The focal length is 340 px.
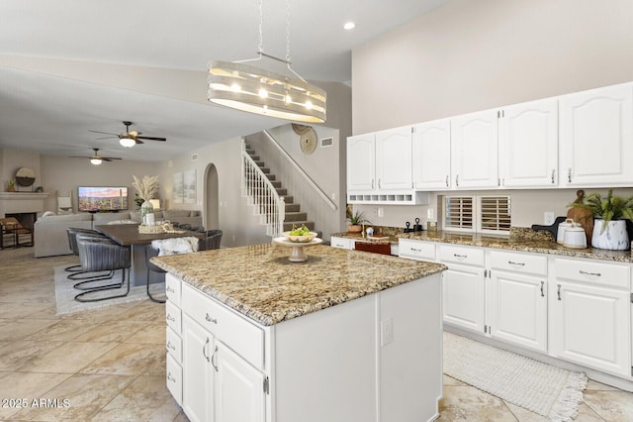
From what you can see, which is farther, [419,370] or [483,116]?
[483,116]

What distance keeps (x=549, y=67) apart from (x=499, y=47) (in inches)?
21.6

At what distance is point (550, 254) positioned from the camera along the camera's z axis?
265cm

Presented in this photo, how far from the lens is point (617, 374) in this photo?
2373mm

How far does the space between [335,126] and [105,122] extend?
14.5 feet

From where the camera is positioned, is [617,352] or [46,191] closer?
[617,352]

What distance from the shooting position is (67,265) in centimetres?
667

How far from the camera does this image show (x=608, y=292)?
7.77ft

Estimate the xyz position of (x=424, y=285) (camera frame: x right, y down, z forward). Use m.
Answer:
(0.63, 0.43, 1.97)

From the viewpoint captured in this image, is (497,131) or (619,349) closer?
(619,349)

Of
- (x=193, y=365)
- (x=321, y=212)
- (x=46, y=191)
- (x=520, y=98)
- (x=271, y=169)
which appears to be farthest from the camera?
(x=46, y=191)

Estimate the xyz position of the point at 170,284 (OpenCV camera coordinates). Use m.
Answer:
(-0.92, 0.46, 2.14)

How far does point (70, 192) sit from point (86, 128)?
5814mm

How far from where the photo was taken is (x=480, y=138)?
3314mm

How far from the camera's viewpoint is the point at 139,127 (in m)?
7.05

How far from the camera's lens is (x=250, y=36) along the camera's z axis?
13.0 ft

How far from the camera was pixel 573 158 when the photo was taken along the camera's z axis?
2.76 meters

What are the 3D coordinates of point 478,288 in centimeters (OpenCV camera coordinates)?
(145, 70, 307)

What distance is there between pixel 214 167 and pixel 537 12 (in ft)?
28.8

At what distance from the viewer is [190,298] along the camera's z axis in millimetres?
1886

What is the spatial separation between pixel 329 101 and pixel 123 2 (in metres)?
3.79

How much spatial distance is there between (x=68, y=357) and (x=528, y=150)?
4.39 metres

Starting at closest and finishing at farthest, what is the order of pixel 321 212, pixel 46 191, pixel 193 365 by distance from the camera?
pixel 193 365 → pixel 321 212 → pixel 46 191
